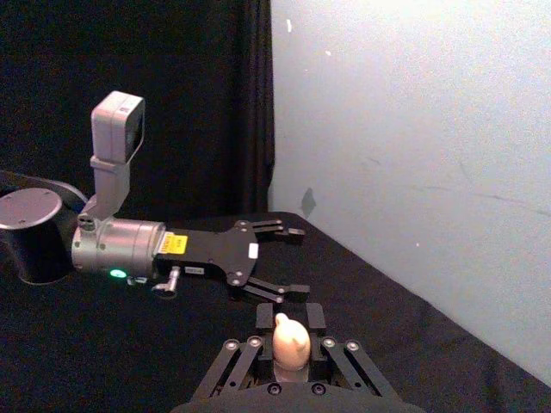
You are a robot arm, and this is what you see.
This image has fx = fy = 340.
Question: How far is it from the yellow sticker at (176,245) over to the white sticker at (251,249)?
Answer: Close to 7 cm.

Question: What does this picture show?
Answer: It shows a gripper with a small peach-coloured object between its fingers, facing another robot arm over a black-covered surface.

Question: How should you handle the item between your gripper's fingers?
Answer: Hold it steadily, without squeezing hard.

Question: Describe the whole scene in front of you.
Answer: A silver and black robot arm with an open two-fingered gripper and a raised camera sits on the left, over a surface covered in black cloth. A black curtain hangs behind it and a pale wall runs along the right side. At the bottom, the gripper nearest the camera has a small, rounded, peach-coloured object between its fingers.

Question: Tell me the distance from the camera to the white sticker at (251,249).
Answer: The camera is 34 cm from the white sticker at (251,249).

